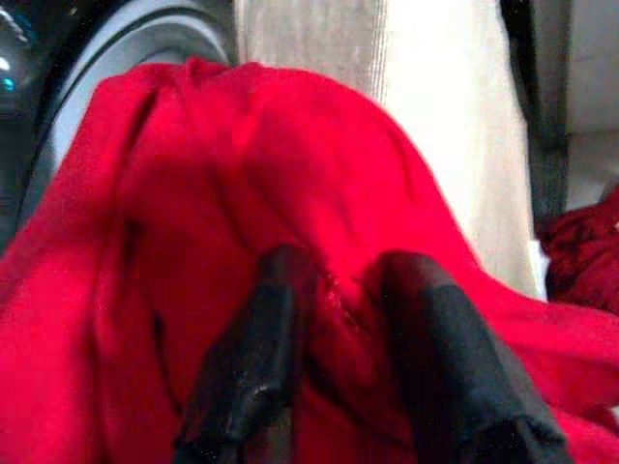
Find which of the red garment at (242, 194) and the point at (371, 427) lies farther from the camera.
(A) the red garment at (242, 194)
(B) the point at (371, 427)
(A) the red garment at (242, 194)
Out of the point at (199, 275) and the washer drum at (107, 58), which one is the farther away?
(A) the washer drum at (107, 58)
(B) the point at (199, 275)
(A) the washer drum at (107, 58)
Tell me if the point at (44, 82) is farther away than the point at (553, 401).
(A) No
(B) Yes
(B) Yes
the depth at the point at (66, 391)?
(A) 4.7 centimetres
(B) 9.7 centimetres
(B) 9.7 centimetres
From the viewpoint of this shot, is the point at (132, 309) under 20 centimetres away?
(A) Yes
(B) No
(A) Yes
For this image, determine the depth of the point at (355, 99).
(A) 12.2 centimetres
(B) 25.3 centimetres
(A) 12.2 centimetres
